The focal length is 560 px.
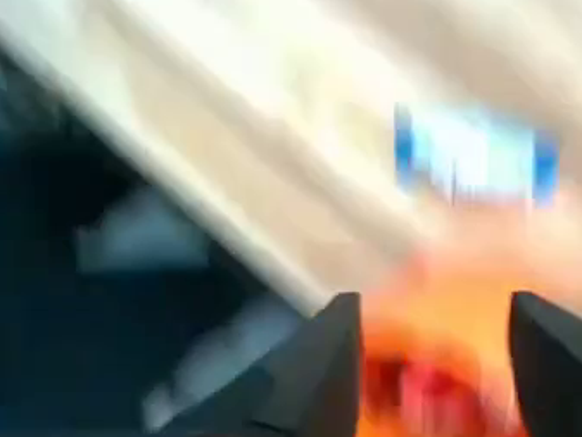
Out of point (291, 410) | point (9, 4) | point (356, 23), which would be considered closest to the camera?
point (291, 410)

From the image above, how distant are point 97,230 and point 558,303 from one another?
0.384 metres

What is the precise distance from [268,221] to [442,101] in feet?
0.513

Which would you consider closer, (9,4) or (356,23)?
(356,23)

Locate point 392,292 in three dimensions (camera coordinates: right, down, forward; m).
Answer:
(0.067, 0.048, 0.359)

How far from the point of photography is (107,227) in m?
0.511

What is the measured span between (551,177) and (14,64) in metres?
0.397

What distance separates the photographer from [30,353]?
1.795 ft

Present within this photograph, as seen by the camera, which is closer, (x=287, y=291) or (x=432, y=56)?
(x=432, y=56)

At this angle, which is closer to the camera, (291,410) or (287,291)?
(291,410)

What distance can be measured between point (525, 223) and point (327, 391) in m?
0.265

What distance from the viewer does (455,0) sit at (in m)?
0.279

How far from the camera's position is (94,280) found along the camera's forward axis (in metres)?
0.545

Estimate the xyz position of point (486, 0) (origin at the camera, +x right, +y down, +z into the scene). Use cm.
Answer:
(9.9, -11.1, 27.1)

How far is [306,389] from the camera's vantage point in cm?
6.7

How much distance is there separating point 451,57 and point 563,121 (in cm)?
6.9

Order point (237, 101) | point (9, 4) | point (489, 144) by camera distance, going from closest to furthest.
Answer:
point (489, 144)
point (237, 101)
point (9, 4)

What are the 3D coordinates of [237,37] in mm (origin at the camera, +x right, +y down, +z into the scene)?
(-32, -113, 360)

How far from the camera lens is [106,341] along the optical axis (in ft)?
1.787

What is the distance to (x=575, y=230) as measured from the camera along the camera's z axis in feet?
0.943

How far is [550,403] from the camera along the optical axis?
0.080 metres

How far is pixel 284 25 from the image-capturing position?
0.339 meters

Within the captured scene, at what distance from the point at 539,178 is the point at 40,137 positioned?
400mm
